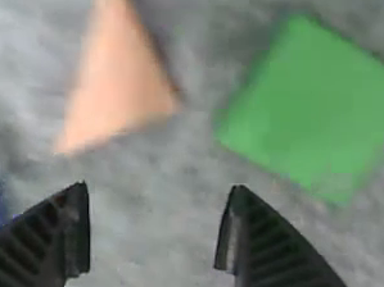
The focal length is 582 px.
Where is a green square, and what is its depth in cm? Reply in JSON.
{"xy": [318, 105], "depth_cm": 13.3}
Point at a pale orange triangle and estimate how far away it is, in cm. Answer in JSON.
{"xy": [114, 71], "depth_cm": 13.6}
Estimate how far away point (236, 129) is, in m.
0.136
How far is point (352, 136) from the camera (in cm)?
13.6
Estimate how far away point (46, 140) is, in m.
0.151
